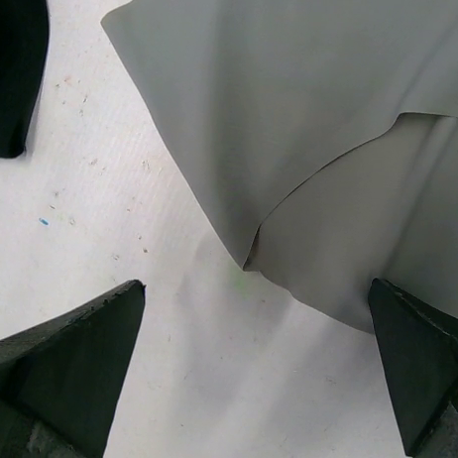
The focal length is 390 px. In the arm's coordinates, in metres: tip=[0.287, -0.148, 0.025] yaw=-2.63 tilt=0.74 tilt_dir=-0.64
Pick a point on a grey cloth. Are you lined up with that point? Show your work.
Grey cloth: pixel (264, 80)
Spot straight below the gripper: (275, 273)
Error right in the picture: about -0.004 m
Error up in the picture: about 0.079 m
Picture right, in the arm's axes = (cos(yaw), sin(yaw)) = (cos(-2.63), sin(-2.63)) = (-0.872, -0.490)
Picture up, in the arm's axes = (-sin(yaw), cos(yaw)) = (0.490, -0.872)
Move = error right * picture right + error up * picture up = -0.004 * (-0.872, -0.490) + 0.079 * (0.490, -0.872) = (0.042, -0.067) m
Goal = tip + move = (0.287, -0.148) + (0.042, -0.067) = (0.329, -0.215) m
Distance to move = sqrt(0.042^2 + (-0.067)^2) = 0.079 m
Lined up (within 0.02 m)? 0.079 >= 0.02, so no
